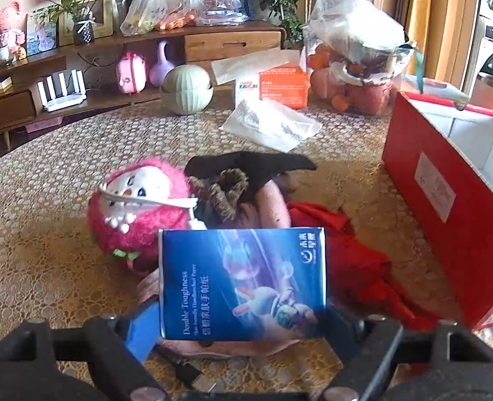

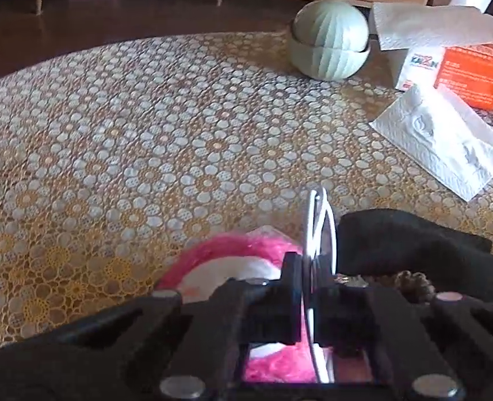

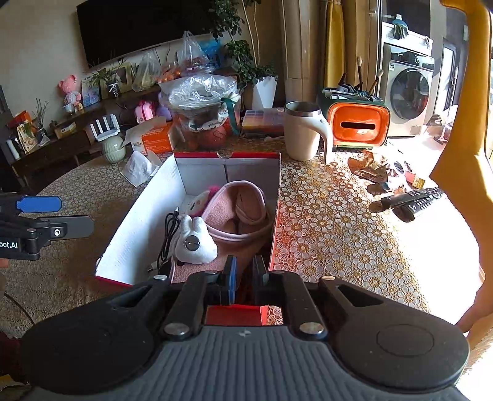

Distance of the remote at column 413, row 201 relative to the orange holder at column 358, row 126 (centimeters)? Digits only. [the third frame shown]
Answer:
24.0
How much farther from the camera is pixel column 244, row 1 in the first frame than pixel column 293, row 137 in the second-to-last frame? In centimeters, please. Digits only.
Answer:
124.8
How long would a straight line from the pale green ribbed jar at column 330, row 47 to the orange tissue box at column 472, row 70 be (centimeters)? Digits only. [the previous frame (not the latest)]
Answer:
16.1
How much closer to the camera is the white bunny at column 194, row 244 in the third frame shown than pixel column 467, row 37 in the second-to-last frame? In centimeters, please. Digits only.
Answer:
13.9
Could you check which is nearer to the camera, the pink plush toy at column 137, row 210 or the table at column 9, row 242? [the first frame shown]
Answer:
pink plush toy
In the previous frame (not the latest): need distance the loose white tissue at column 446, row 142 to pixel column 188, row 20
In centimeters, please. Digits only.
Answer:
131.3
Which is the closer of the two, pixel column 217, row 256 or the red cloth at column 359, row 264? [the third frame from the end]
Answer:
pixel column 217, row 256
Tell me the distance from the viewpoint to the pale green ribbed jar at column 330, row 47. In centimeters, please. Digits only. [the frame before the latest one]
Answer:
40.1
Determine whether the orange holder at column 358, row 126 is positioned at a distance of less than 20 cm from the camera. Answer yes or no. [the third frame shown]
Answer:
No.
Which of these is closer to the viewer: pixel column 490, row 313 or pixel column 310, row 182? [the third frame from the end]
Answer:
pixel column 490, row 313
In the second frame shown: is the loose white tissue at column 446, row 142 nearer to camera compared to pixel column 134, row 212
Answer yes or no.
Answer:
No.
